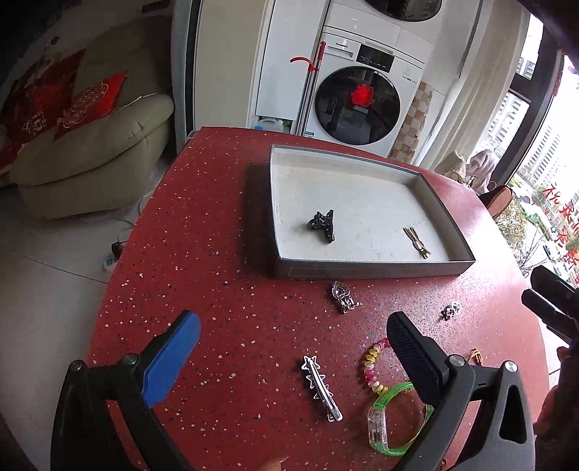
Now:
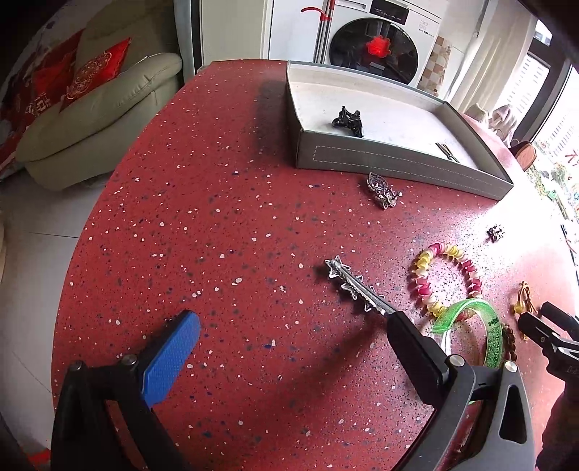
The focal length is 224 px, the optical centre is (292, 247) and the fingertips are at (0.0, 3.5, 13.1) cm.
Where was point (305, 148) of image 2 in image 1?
[281, 268]
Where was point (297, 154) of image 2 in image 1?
[275, 271]
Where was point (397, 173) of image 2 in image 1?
[359, 277]
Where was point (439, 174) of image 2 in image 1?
[398, 272]
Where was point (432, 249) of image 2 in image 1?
[380, 345]
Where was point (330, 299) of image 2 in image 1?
[298, 387]
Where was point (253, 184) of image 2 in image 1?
[240, 296]
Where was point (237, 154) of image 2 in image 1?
[226, 263]
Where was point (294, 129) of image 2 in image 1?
[272, 248]
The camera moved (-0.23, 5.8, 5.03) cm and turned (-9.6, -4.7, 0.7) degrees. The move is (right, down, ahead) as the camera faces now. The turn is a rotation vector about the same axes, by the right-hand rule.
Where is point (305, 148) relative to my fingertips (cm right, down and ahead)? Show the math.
Same point in image 1: (281, 268)
Lens distortion: too large to triangulate
Estimated depth ≈ 15.5 cm
Right of the camera ≈ 1.0 cm
Down from the camera ≈ -7.4 cm
From the fingertips = (right, down, depth) - fingertips = (1.0, -7.4, 15.5) - (0.0, 3.5, 13.1) = (1.0, -10.9, 2.4) cm
Would closing now pinch that exact spot? no
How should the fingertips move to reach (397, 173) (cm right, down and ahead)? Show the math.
Same point in image 1: (359, 277)
Lens distortion: too large to triangulate
Estimated depth ≈ 17.6 cm
Right of the camera ≈ 9.4 cm
Down from the camera ≈ -6.6 cm
From the fingertips = (right, down, depth) - fingertips = (9.4, -6.6, 17.6) - (0.0, 3.5, 13.1) = (9.4, -10.1, 4.5) cm
Would closing now pinch that exact spot? no
